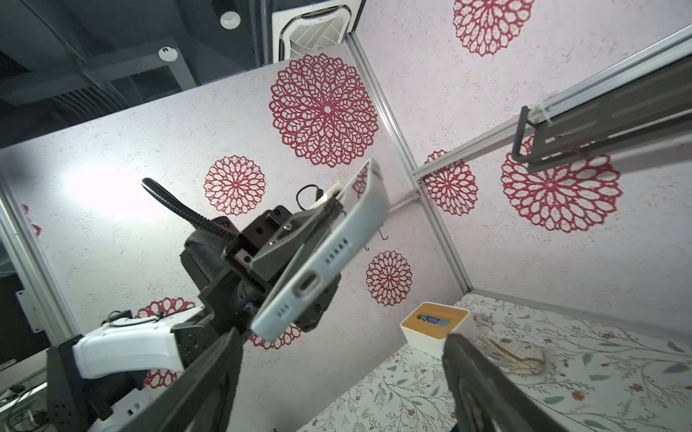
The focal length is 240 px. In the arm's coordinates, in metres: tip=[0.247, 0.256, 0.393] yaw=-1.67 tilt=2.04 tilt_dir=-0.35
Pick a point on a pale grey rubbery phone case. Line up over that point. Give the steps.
Pale grey rubbery phone case: at (325, 261)
Spot straight below the gripper: below the image
Error right in the image: about 0.010 m
Error up in the image: about -0.015 m (measured in the arm's xy plane; from this camera angle, the point appears above the landing spot)
Image right, in the arm's axes = (cos(yaw), sin(yaw)) = (cos(-1.67), sin(-1.67)) = (-0.099, -0.995)
Image up, in the arm's axes = (-sin(yaw), cos(yaw)) = (0.995, -0.099)
Move = error right * image right + error up * image up = 0.010 * (-0.099, -0.995) + (-0.015) * (0.995, -0.099) = (-0.016, -0.008) m
Goal = tip + move = (0.247, 0.256) + (-0.016, -0.008) = (0.231, 0.248) m
Length of the move = sqrt((-0.016)^2 + (-0.008)^2) = 0.018 m
Lined up before moving (within 0.02 m)? 0.018 < 0.02, so yes
